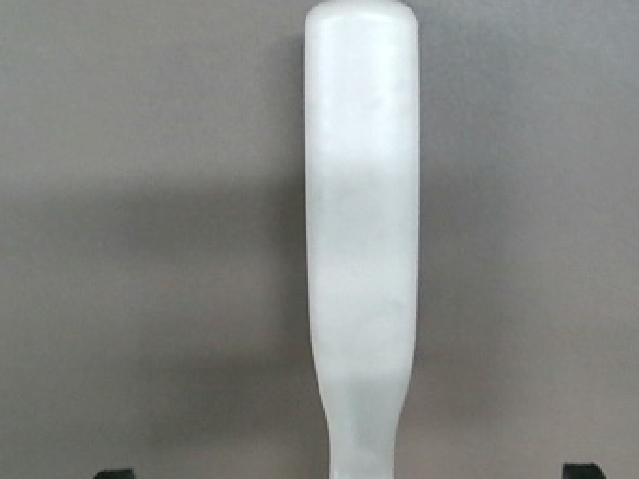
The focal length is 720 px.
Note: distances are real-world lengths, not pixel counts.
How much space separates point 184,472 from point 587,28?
247mm

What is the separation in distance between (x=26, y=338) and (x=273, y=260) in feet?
0.365

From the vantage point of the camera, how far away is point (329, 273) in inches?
9.32

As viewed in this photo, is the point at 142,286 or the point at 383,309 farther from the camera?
the point at 142,286

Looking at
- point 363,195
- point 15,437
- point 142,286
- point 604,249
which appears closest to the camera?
point 363,195

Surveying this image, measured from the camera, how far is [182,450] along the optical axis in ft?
1.041

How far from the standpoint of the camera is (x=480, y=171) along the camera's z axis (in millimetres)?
277

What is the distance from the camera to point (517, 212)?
278 millimetres

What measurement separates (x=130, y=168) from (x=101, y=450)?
0.406 feet

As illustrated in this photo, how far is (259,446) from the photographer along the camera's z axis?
31.3 cm

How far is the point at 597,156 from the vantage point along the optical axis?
27.0cm

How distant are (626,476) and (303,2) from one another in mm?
235

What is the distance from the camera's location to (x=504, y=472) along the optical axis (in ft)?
0.988

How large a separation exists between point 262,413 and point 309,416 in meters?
0.020

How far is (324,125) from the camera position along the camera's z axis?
230mm

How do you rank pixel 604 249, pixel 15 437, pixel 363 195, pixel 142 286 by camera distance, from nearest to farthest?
1. pixel 363 195
2. pixel 604 249
3. pixel 142 286
4. pixel 15 437

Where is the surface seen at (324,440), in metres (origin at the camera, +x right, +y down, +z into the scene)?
(0.003, 0.085, 0.308)

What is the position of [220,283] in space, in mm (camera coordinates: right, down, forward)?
(-40, 18, 300)

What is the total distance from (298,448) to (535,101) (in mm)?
174

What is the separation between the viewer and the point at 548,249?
0.280m

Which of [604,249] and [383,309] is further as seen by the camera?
[604,249]

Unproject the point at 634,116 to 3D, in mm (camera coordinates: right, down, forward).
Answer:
(122, -48, 265)
